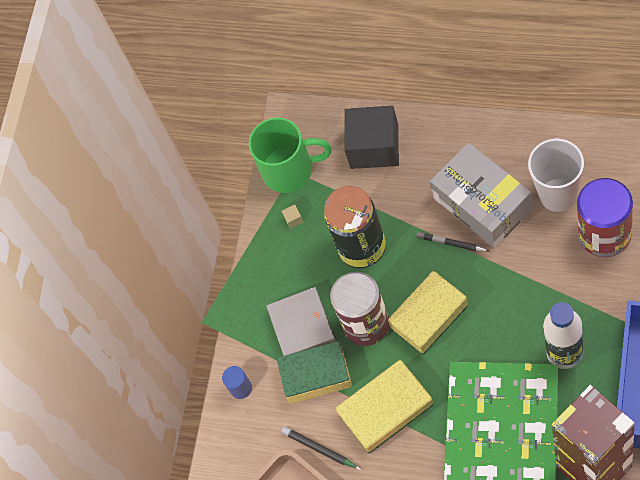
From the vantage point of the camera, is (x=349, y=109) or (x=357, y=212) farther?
(x=349, y=109)

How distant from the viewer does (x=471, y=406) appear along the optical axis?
2.137m

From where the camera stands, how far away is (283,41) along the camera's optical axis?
314.8 cm

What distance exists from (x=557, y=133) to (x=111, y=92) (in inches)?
26.06

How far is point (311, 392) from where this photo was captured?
7.137 ft

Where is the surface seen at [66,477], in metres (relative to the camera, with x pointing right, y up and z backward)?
(-0.373, -0.349, -2.326)

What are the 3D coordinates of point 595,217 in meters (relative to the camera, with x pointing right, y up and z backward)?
(0.369, 0.030, -2.117)

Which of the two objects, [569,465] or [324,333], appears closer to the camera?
[569,465]

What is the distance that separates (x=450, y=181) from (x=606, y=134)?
0.808ft

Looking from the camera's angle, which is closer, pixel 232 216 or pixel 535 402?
pixel 535 402

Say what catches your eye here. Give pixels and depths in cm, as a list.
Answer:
- can (360, 308): 210.6 cm
- sponge (428, 312): 218.1 cm

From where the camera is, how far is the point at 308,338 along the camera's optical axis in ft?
7.238

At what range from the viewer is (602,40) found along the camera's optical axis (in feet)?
9.942

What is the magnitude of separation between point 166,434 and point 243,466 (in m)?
0.629

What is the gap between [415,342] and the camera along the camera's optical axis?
2168mm

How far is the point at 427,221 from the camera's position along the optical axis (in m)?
2.276

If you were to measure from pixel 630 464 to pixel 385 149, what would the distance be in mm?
564

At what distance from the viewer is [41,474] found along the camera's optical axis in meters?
2.229
